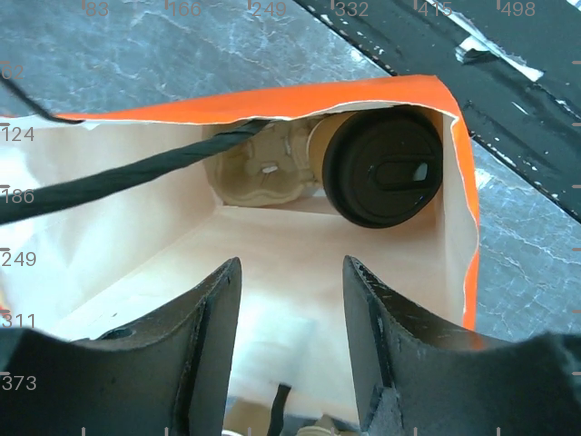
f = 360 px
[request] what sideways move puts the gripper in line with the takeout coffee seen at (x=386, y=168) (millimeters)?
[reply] 62 to the right
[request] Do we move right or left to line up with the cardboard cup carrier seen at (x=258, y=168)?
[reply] left
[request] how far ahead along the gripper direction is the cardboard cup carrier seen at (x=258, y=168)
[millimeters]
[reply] 195
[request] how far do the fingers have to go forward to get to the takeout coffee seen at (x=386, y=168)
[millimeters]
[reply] 95
